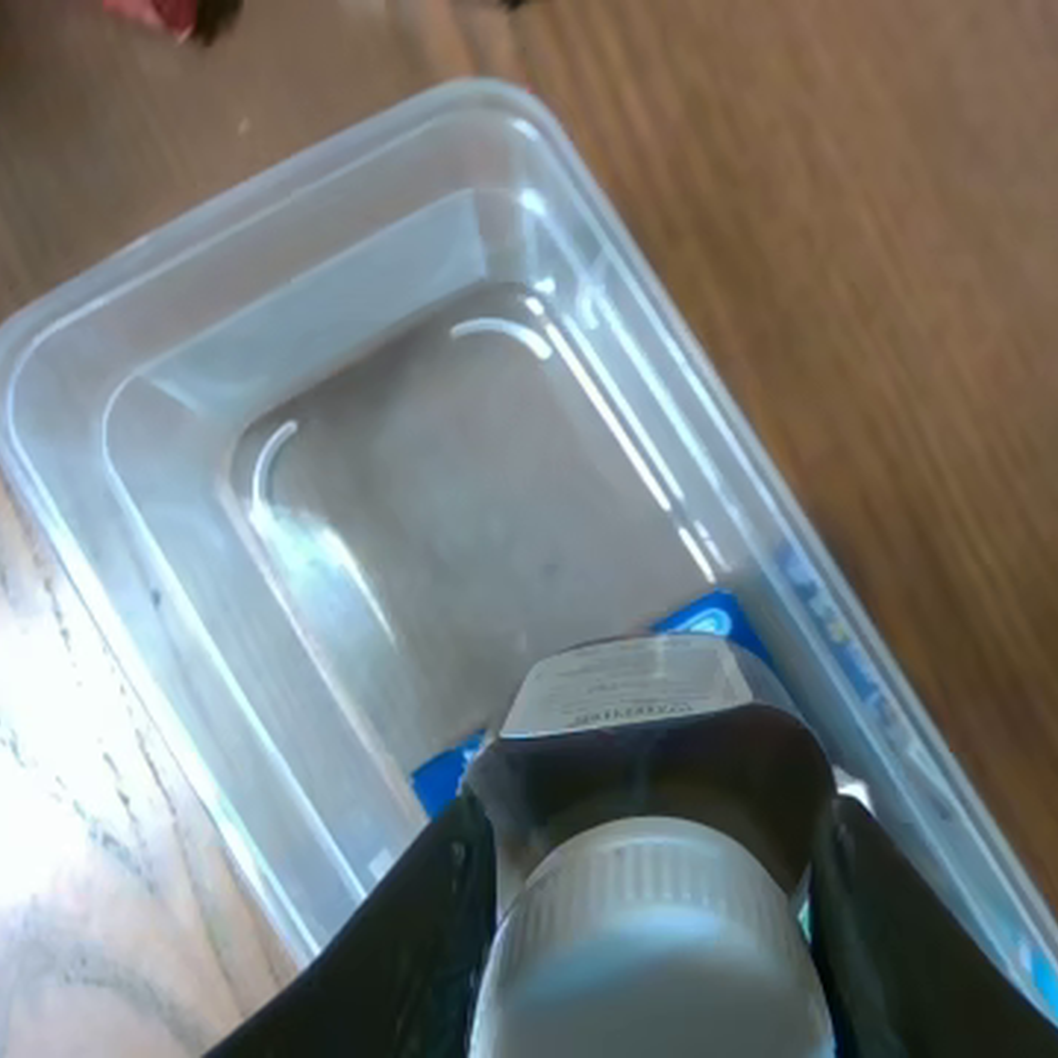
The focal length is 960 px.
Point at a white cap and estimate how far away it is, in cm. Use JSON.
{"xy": [650, 959], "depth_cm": 7.2}
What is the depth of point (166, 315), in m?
0.204
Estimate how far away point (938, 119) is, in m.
0.316
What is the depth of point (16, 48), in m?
0.290
